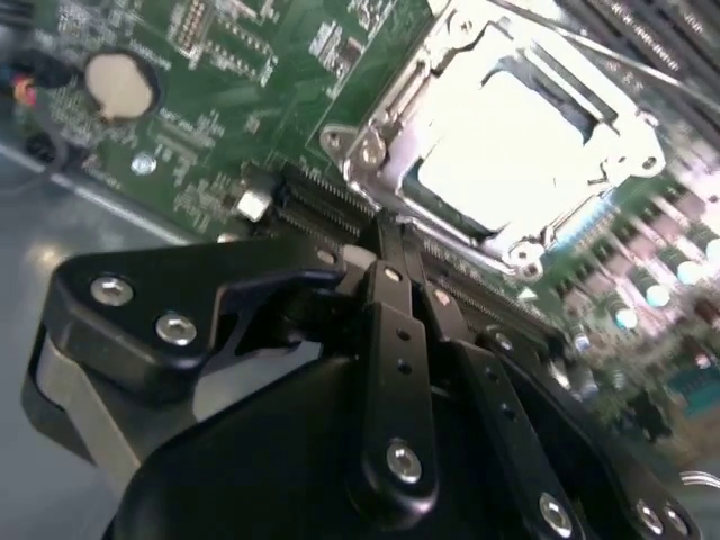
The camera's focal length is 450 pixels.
Checking the spot at [630, 43] against the spot at [459, 219], the one with less depth is the spot at [630, 43].
Checking the spot at [407, 291] against the cpu cover located at [394, 147], the one with less depth is the spot at [407, 291].
Checking the spot at [18, 510] against the spot at [237, 171], the one with less depth is the spot at [237, 171].
Checking the spot at [104, 118] against the spot at [595, 485], the one with less depth is the spot at [595, 485].
Between the spot at [459, 219] and the cpu cover located at [394, 147], the distance is 0.038 metres.
The vector from the spot at [595, 485] to the spot at [407, 291] has a length of 0.058 metres.
The straight-line distance between the spot at [104, 118] and the spot at [237, 171] is 0.046 metres.
In the real scene, the spot at [18, 510] and the spot at [630, 43] are separated by 0.345 metres, point to point.
